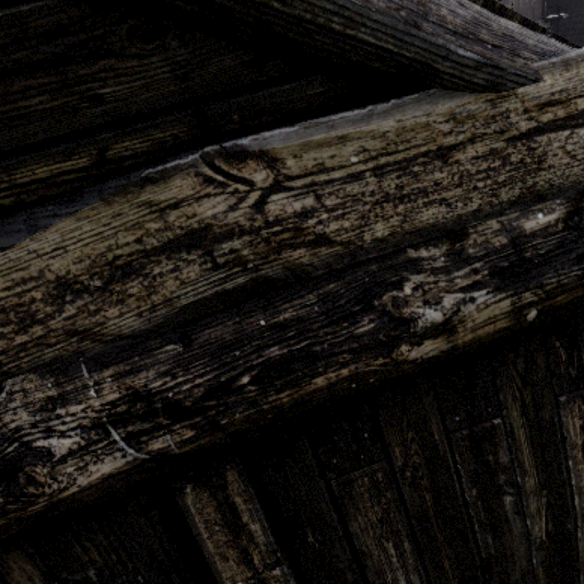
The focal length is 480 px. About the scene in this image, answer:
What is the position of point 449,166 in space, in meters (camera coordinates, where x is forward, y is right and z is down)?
(1.48, 0.47, -0.37)

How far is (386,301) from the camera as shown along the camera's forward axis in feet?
4.72

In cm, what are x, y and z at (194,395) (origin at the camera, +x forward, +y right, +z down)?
(131, -27, 29)

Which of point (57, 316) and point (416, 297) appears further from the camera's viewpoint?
point (416, 297)

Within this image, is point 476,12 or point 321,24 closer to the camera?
point 321,24

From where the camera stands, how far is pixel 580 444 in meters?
1.95

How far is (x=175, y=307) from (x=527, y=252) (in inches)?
42.9

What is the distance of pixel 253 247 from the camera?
1.37 meters

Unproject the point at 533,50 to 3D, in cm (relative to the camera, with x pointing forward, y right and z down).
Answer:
(151, 72, -72)

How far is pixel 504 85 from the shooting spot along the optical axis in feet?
4.86

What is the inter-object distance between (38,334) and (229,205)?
62 centimetres

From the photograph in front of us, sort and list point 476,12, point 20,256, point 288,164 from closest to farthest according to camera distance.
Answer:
point 20,256
point 288,164
point 476,12

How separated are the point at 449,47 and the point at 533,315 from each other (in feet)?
2.81

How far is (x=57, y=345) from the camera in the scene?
1.28 meters

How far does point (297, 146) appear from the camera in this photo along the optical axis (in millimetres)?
1354

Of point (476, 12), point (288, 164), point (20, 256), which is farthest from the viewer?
point (476, 12)

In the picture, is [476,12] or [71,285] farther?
[476,12]

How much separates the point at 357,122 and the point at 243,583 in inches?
60.6

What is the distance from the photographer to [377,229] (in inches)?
57.3

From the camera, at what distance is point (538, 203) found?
1586mm

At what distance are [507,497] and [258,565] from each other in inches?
41.0

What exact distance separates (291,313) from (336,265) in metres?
0.20

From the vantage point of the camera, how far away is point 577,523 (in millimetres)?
2064
